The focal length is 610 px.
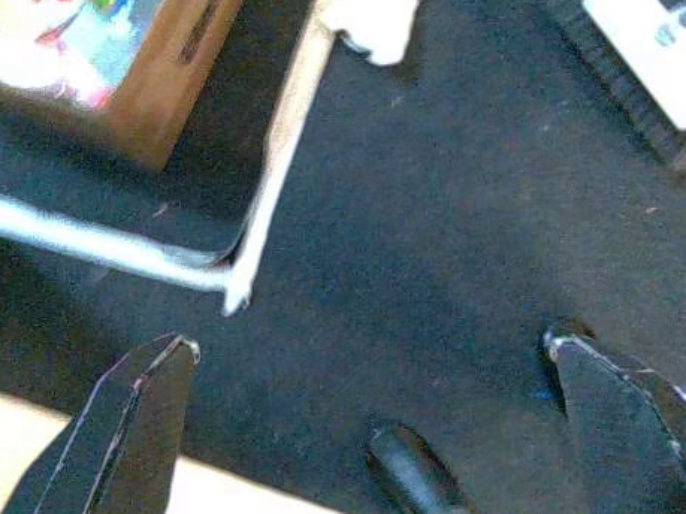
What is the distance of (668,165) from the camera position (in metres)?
0.681

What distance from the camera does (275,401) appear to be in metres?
0.642

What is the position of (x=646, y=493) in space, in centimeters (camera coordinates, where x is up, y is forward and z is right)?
(-3.1, 7.9, 4.0)

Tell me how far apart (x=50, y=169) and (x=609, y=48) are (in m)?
0.636

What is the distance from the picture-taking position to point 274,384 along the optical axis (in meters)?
0.643

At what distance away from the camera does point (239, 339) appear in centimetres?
64.6

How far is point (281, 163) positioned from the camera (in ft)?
2.194

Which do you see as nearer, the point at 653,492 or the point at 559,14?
the point at 653,492

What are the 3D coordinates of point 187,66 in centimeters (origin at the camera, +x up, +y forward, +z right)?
(18.8, 60.1, -15.4)

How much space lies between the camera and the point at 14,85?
19.94 inches

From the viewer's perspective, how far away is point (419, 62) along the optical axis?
691 millimetres

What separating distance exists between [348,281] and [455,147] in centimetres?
19.2

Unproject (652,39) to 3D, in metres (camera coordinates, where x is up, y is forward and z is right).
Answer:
(0.208, 0.586, 0.295)

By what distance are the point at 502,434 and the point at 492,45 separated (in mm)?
435

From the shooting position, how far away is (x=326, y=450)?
2.100ft

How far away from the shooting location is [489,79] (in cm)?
69.2

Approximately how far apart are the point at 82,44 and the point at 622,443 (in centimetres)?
62.3

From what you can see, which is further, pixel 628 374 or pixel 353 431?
pixel 353 431

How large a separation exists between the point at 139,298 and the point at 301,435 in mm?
227

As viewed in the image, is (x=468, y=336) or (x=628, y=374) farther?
(x=468, y=336)
